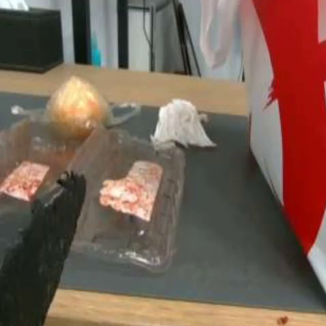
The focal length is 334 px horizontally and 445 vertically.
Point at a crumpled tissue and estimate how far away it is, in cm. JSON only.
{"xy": [179, 124], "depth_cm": 53.6}
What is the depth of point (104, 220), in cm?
32.8
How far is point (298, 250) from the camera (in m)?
0.332
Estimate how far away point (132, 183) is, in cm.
37.7
